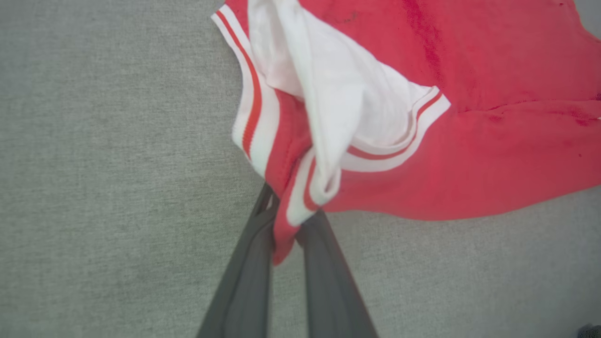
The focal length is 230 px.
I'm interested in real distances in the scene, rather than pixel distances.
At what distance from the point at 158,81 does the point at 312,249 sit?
5.97 inches

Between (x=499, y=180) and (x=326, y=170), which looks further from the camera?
(x=499, y=180)

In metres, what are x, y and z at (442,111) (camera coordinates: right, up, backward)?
(0.109, 0.037, -0.172)

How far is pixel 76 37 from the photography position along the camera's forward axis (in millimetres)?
151

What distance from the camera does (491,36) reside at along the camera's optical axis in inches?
8.31

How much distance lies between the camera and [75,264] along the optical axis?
12.2 centimetres

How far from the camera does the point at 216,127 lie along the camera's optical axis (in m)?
0.151

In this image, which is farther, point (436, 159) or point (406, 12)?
point (406, 12)

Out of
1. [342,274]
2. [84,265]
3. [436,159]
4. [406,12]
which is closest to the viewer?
[342,274]

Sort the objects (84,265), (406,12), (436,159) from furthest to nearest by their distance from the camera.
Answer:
(406,12), (436,159), (84,265)

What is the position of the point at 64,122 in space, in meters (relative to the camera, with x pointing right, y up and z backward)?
(-0.147, 0.024, -0.136)

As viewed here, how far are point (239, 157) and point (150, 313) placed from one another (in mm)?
104

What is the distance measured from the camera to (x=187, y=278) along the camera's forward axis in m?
0.132

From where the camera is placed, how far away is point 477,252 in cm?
17.3

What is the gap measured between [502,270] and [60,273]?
0.304 meters

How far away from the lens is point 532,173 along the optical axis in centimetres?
18.5

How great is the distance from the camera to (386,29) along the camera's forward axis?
0.186 m

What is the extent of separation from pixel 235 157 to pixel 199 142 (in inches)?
0.99

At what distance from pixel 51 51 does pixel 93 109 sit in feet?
0.186

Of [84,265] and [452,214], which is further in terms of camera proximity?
[452,214]

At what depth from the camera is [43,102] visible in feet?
0.450

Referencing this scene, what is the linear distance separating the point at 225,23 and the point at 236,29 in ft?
0.035

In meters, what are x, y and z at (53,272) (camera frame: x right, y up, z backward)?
(-0.138, -0.063, -0.119)
